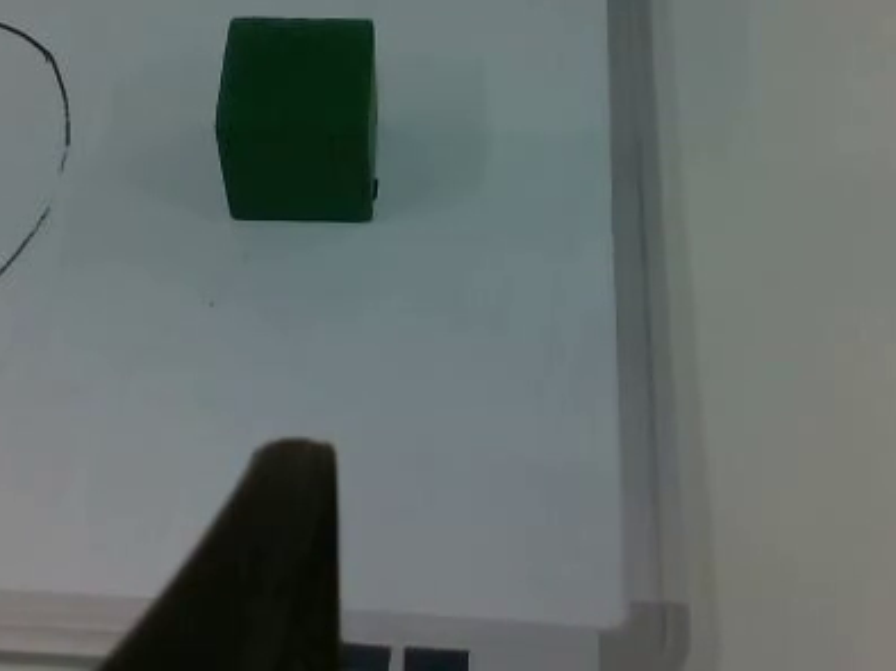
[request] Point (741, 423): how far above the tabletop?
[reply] Roughly 0 millimetres
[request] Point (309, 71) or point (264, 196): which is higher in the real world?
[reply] Point (309, 71)
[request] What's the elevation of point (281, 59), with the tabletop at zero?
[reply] Roughly 56 millimetres
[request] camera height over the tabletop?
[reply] Roughly 372 millimetres
